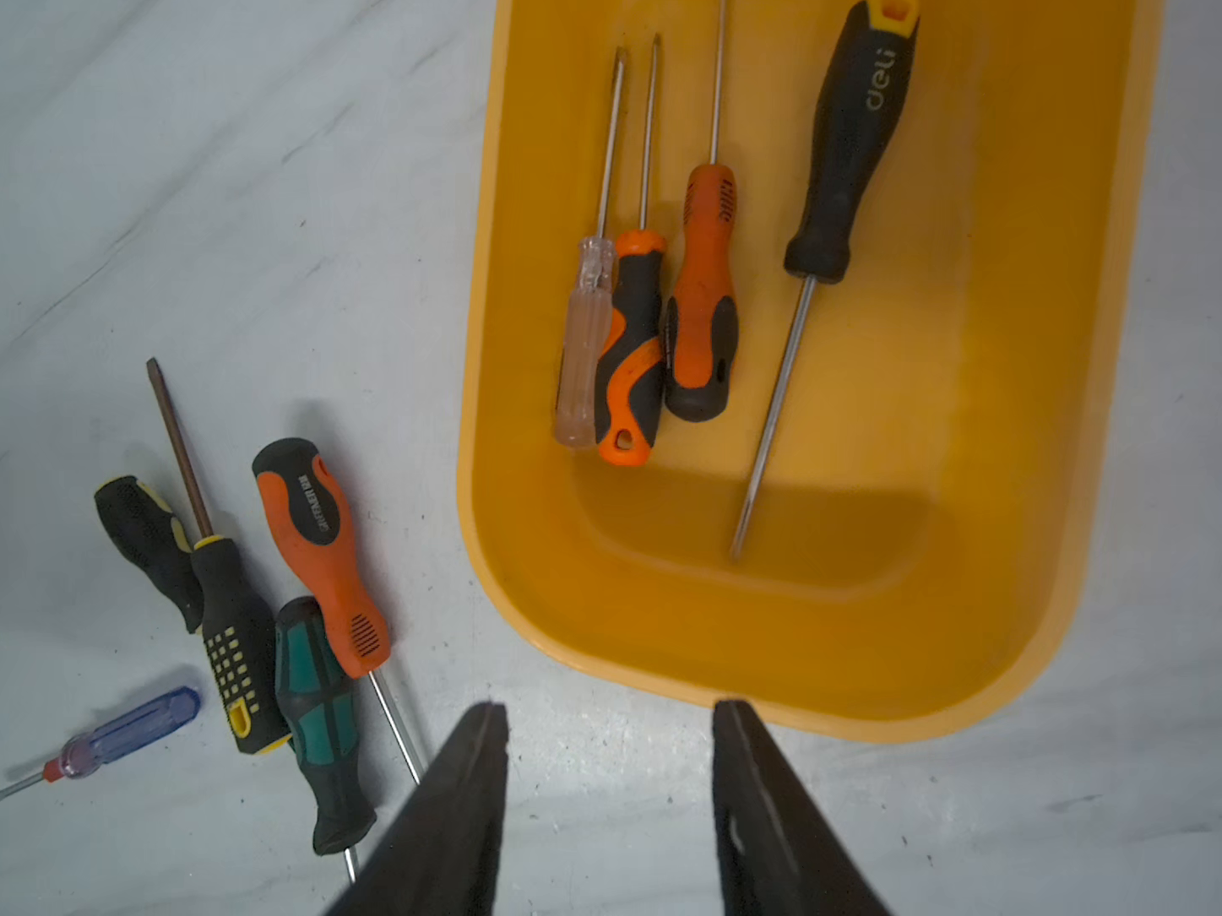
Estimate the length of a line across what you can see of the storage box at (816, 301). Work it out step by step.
Real size ≈ 16.3 cm
Endpoints: (474, 265), (1120, 333)
Apparent size = √((1120 - 474)² + (333 - 265)²) = 650 px
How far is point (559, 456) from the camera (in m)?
0.22
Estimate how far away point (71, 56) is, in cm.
30.9
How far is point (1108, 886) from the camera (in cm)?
18.5
